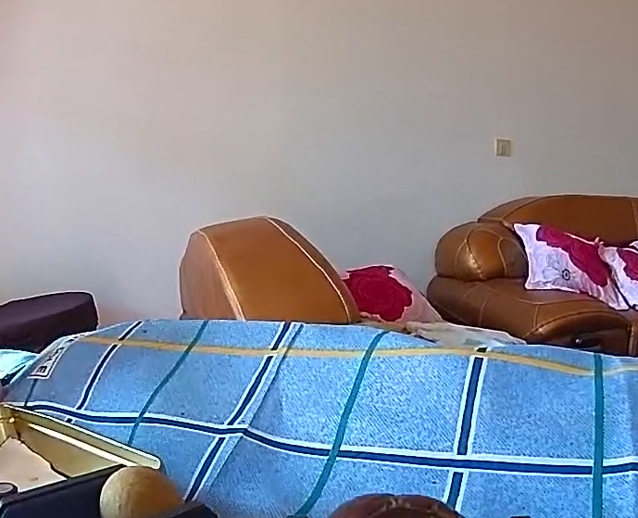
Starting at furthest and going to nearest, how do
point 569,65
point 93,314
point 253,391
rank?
point 569,65
point 93,314
point 253,391

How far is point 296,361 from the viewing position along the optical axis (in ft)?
1.319

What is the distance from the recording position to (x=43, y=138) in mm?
2328

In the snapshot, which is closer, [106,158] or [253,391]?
[253,391]

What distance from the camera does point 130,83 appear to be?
2.394m

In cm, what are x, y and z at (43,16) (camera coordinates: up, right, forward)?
(117.1, -128.0, 224.0)

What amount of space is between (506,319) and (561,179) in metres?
1.260

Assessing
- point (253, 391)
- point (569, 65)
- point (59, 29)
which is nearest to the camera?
point (253, 391)

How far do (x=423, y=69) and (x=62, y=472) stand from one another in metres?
2.680

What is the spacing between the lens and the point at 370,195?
106.91 inches

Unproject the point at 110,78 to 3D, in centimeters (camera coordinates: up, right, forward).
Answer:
(84.4, -94.4, 236.9)

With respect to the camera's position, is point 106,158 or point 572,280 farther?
point 106,158

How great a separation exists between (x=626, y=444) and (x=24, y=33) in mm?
2757

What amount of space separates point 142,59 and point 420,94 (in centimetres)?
132.3

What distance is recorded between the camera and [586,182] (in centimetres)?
296.5

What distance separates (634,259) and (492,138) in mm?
952

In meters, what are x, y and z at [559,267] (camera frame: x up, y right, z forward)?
(-0.009, 1.002, 2.246)

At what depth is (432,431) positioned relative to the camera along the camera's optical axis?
1.041 feet

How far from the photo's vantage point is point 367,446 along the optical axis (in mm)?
325

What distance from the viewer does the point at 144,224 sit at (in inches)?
98.25

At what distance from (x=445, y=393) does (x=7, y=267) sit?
2529 millimetres

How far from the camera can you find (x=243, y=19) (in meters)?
2.471

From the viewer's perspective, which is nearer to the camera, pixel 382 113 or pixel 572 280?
pixel 572 280
